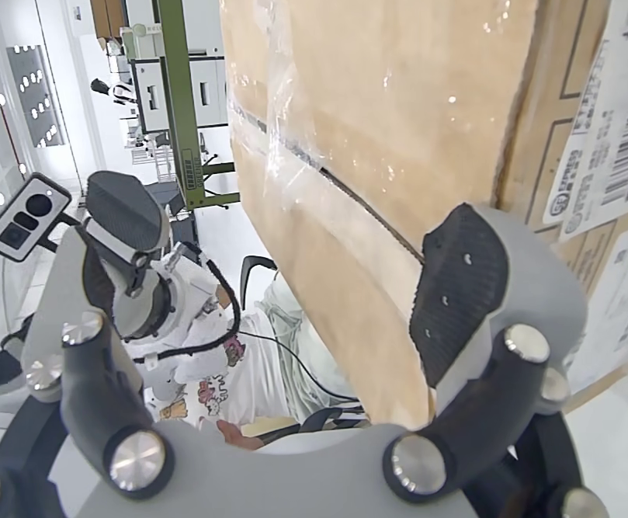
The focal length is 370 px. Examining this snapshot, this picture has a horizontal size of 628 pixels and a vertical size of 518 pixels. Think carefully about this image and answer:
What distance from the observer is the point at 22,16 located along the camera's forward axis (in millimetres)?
5188

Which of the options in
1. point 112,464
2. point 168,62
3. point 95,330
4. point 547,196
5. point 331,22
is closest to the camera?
point 112,464

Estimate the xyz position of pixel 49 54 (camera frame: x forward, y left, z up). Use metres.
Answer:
(5.368, 4.404, 3.328)

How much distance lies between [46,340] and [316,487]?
0.066m

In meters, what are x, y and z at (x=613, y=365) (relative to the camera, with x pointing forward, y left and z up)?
(0.206, -0.160, -0.058)

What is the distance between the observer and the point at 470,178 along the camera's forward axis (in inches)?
4.08

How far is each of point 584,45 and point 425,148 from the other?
0.048 m

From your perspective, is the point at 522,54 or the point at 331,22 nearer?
the point at 522,54

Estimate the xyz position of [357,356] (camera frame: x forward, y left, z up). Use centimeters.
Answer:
(21.7, -2.3, -5.4)

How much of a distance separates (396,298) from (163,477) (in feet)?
0.387

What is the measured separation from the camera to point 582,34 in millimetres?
80

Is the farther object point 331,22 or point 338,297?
point 338,297

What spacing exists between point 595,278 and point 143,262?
242mm

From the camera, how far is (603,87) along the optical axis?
0.300ft

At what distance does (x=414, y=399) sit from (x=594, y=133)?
128 mm

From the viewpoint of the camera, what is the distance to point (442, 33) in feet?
0.306

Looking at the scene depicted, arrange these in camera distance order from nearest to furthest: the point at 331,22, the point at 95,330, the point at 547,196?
the point at 95,330
the point at 547,196
the point at 331,22

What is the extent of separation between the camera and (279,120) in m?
0.221

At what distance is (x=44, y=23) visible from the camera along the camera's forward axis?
5.164 meters

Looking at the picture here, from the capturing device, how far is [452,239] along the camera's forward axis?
9.2 centimetres

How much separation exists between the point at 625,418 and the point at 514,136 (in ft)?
0.854

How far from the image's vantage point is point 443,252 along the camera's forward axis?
0.093 meters

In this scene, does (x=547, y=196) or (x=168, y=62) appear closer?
(x=547, y=196)
